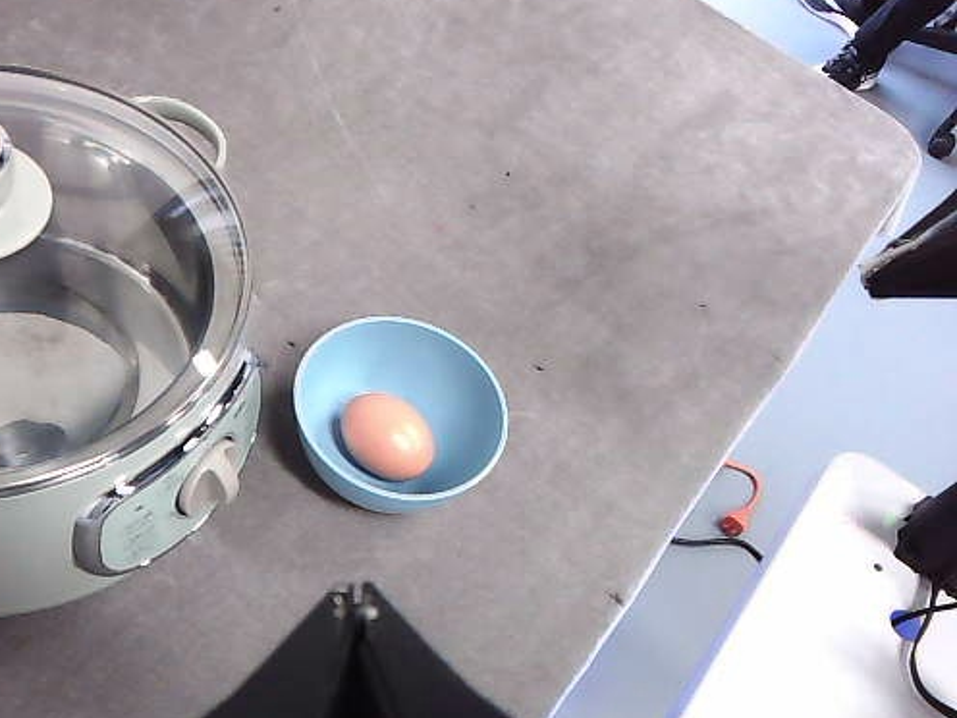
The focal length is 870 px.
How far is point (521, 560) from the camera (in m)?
0.51
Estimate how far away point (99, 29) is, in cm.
68.3
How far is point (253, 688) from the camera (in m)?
0.10
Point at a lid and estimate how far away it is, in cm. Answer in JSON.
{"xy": [66, 336], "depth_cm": 48.7}
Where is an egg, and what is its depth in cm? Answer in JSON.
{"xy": [388, 439], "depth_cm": 48.7}
